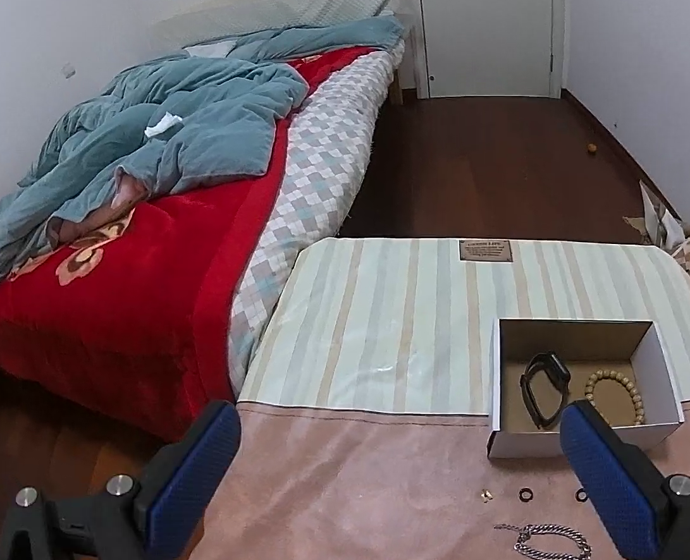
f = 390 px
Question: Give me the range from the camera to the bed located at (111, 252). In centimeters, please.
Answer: ~63.3 centimeters

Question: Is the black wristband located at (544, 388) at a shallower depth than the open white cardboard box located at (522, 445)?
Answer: Nope

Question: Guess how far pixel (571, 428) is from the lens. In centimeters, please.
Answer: ~8.9 centimeters

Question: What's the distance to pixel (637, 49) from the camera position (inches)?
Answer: ~40.5 inches

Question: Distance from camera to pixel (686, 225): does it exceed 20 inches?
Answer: Yep

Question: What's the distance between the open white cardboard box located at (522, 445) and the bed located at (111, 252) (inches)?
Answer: ~28.0 inches

